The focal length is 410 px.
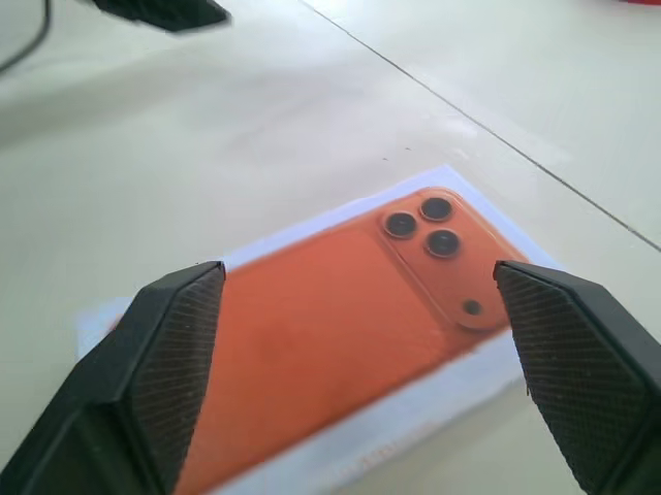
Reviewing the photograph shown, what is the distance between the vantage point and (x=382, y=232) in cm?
20.8

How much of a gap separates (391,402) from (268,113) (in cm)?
23.0

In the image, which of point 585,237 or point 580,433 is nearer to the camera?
point 580,433

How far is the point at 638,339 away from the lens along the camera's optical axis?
0.063 m

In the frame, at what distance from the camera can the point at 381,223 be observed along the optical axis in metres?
0.214

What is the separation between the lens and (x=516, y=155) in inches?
9.86

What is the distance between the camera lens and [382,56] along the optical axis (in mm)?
354

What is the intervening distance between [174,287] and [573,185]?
0.233 metres

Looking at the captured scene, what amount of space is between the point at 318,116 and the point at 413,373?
0.680 feet

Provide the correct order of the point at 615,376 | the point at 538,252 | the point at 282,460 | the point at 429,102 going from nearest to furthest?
the point at 615,376 < the point at 282,460 < the point at 538,252 < the point at 429,102

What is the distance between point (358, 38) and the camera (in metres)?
0.379

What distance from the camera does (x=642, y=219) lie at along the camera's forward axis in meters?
0.211

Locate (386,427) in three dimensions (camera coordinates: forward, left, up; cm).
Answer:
(14.6, -2.2, -6.5)

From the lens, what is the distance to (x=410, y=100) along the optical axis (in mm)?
303

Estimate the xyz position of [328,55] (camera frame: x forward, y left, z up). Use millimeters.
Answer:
(361, -3, 172)

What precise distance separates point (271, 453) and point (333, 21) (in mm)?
405

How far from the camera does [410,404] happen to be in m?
0.149

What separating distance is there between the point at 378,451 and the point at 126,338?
109 millimetres

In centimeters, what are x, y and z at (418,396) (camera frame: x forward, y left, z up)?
(15.1, -3.5, -5.6)

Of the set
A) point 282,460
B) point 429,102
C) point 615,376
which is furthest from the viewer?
point 429,102

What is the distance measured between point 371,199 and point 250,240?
0.071 meters

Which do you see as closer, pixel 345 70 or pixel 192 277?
pixel 192 277

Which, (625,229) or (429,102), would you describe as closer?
(625,229)
